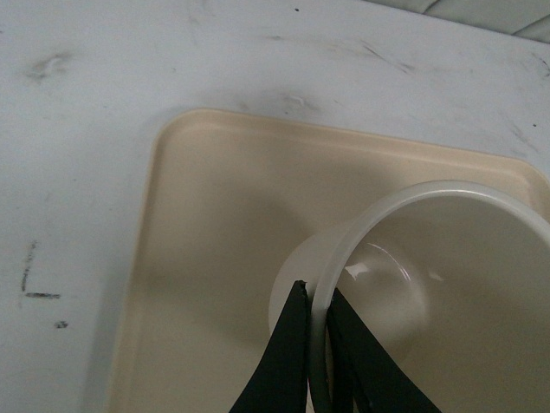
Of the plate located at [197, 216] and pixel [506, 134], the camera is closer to the plate located at [197, 216].
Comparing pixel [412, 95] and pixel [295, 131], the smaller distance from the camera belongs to pixel [295, 131].
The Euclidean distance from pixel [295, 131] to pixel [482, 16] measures 24.1 cm.
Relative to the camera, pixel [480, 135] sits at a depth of 29.1 cm.
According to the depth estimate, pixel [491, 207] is 10.0 cm from the camera.
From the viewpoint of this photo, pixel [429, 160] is 26.6 cm away.
